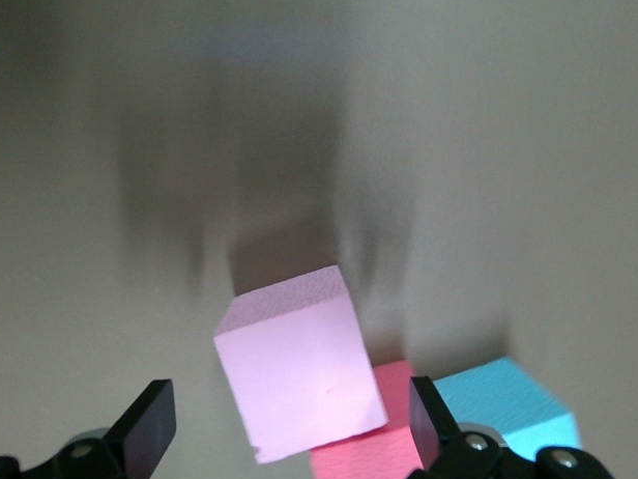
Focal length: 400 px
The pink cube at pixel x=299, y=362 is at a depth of 16.9 cm.
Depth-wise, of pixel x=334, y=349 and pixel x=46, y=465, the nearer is pixel x=46, y=465.
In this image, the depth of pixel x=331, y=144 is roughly 21.3 cm.
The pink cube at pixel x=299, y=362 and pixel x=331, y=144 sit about 11.2 cm from each other.
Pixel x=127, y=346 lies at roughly 22.3 cm from the camera.
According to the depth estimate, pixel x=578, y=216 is 22.3 cm from the camera.
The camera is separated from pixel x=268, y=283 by 22.1 cm.
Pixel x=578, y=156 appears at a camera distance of 21.9 cm.
